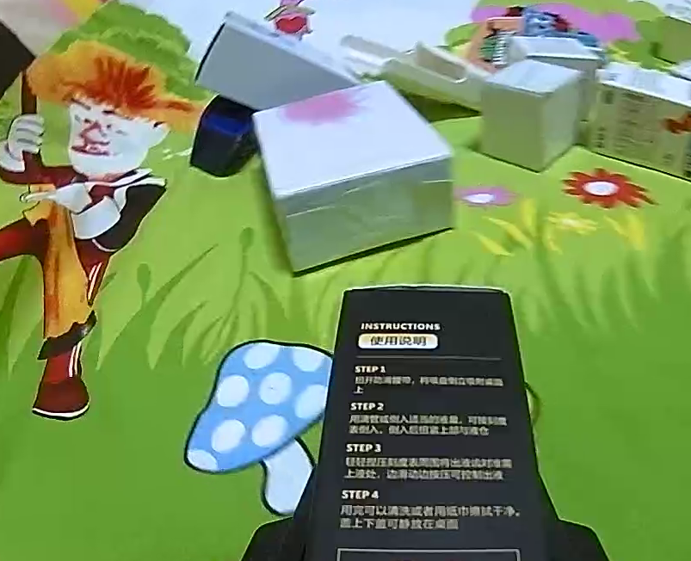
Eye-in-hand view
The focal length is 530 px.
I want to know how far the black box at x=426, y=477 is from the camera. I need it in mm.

approximately 83 mm

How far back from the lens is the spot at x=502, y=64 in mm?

approximately 314 mm

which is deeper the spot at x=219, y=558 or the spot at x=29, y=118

the spot at x=29, y=118

